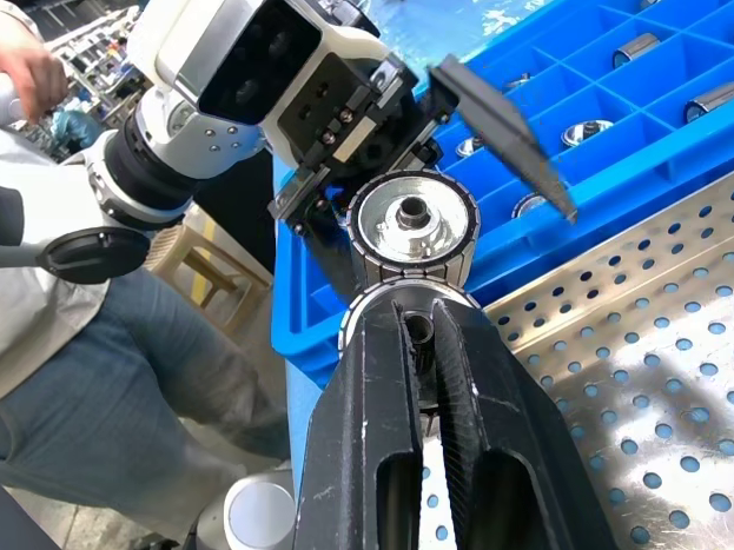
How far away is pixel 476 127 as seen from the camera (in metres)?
0.14

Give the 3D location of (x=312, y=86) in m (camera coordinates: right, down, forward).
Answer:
(-0.019, -0.065, 0.160)

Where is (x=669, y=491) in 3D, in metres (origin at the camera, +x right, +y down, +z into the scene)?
(0.112, 0.080, 0.171)

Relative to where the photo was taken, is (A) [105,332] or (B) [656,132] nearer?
(B) [656,132]

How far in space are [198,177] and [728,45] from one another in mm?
304

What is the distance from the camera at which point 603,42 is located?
0.33 m

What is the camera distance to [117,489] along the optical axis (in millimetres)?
639

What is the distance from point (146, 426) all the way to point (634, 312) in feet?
2.09

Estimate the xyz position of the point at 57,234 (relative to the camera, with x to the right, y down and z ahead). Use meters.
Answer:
(-0.184, -0.024, 0.272)

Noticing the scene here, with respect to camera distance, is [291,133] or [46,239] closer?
[291,133]

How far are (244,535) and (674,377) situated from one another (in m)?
0.33

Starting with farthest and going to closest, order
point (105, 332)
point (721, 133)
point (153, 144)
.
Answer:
point (105, 332)
point (153, 144)
point (721, 133)

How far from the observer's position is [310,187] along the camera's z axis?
170 millimetres

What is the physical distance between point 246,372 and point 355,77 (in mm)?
819

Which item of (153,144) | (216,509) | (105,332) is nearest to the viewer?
(153,144)

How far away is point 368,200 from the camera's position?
0.395ft

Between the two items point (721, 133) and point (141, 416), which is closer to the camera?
point (721, 133)

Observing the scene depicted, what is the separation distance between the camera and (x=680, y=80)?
11.55 inches

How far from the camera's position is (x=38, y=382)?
0.53m

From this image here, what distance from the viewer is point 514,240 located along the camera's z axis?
22.0cm

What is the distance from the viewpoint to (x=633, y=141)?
0.863 feet

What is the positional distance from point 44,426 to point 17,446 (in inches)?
1.33

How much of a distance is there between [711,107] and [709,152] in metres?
0.05
